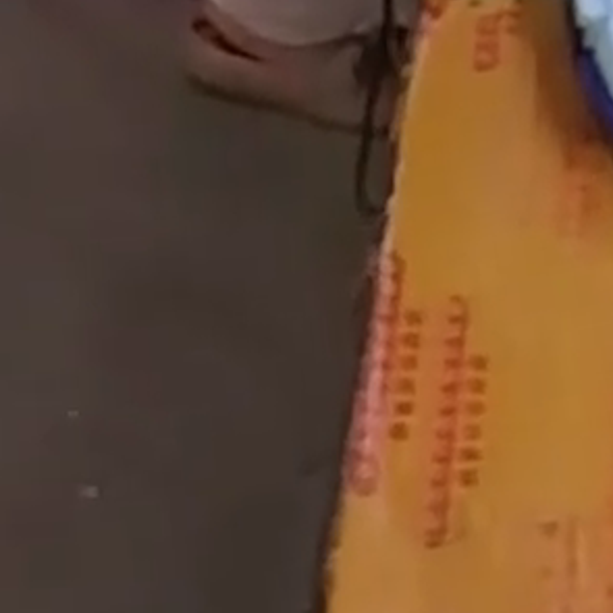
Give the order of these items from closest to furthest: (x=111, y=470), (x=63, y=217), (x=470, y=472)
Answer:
(x=470, y=472), (x=111, y=470), (x=63, y=217)

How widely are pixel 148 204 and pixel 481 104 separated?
0.866 meters

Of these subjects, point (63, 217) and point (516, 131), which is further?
point (63, 217)

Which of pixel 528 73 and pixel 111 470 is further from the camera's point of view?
pixel 111 470

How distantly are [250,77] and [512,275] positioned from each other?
38.08 inches

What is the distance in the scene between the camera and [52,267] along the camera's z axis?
4.390ft

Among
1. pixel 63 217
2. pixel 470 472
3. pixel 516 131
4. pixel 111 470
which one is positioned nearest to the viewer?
pixel 470 472

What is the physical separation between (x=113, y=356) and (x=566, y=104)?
2.659ft

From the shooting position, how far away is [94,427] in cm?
124.1

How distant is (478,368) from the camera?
45.5cm

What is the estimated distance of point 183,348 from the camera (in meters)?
1.281

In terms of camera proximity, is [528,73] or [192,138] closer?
[528,73]

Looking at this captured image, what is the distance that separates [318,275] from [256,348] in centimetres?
7.8

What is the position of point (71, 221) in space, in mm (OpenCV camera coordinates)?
(-198, -72, 1368)

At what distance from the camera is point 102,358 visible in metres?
1.285

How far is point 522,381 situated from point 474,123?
0.331 ft

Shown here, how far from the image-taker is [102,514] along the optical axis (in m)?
1.205

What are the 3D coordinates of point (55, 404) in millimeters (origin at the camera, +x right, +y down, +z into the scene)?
(-195, 76, 1259)

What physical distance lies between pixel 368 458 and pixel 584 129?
0.471 ft

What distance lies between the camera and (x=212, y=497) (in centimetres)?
121.4

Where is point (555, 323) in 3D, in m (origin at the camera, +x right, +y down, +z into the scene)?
(0.074, 0.005, 0.470)

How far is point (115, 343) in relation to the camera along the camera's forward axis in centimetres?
129.1

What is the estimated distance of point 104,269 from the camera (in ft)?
4.356
